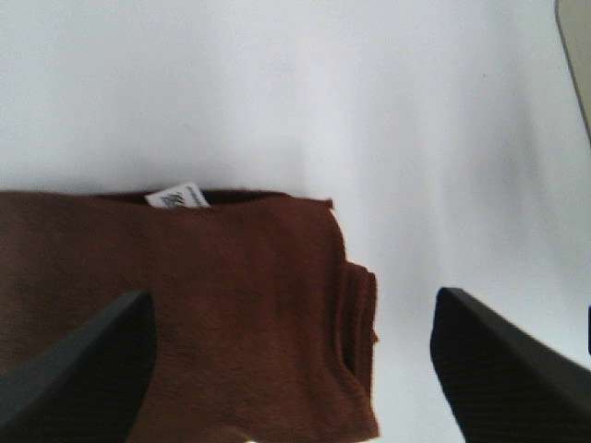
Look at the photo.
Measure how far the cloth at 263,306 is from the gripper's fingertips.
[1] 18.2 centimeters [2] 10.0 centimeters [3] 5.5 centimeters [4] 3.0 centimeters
[2]
